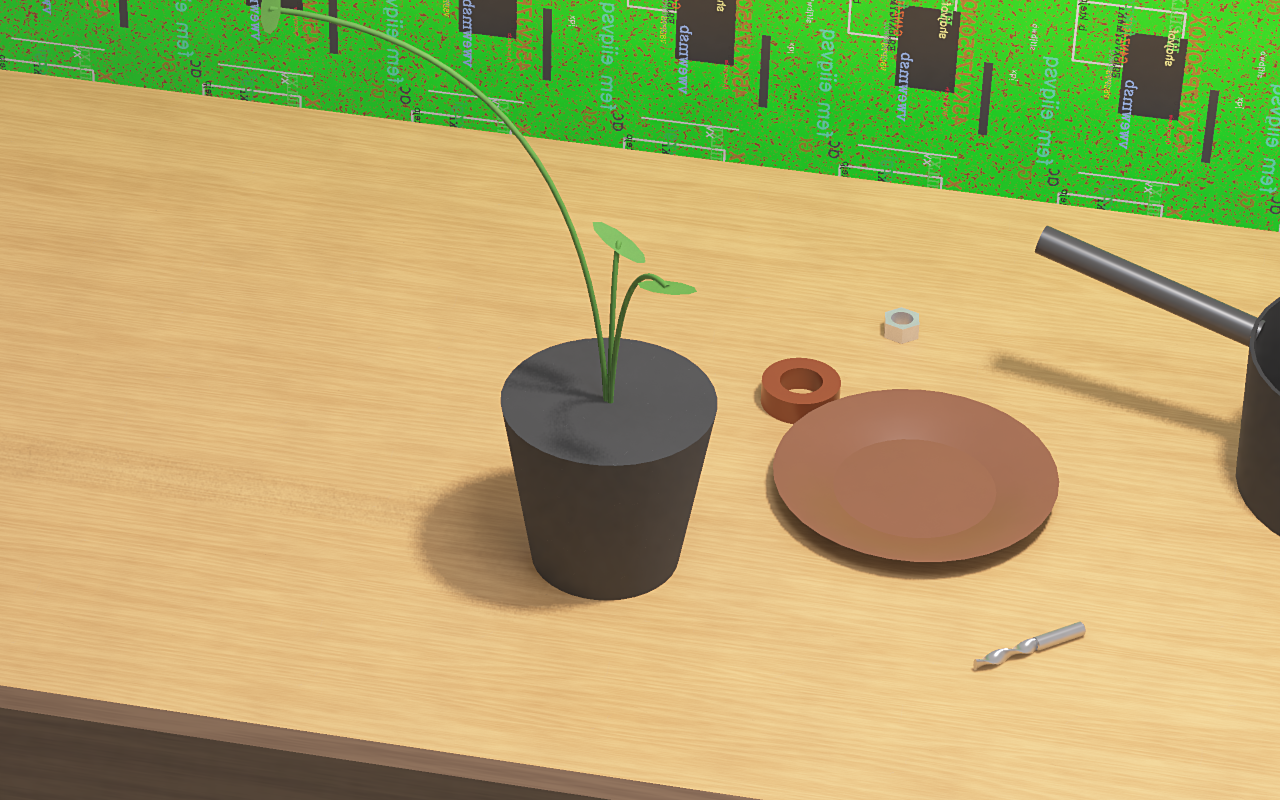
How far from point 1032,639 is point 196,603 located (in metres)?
0.574

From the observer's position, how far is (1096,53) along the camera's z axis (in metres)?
3.214

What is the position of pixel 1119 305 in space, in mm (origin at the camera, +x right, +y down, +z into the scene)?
(369, -73, 3068)

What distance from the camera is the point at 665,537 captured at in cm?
273.8

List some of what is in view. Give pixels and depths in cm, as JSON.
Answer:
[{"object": "nut", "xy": [901, 325], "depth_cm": 301.5}]

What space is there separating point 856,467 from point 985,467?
0.307ft

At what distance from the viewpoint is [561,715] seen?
8.734 feet

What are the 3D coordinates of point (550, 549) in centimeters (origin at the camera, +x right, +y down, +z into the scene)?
(-6.2, 10.3, 274.5)

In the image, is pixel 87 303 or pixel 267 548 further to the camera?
pixel 87 303

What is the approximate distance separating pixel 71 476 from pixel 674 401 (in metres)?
0.455

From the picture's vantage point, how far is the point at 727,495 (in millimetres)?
2862

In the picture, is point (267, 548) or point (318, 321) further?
point (318, 321)

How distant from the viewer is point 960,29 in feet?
10.581

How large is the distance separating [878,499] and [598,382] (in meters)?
0.244

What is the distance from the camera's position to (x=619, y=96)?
10.912 ft

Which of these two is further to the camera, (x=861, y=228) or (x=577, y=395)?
(x=861, y=228)

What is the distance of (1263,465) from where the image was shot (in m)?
2.826

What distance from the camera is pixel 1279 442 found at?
279.9cm
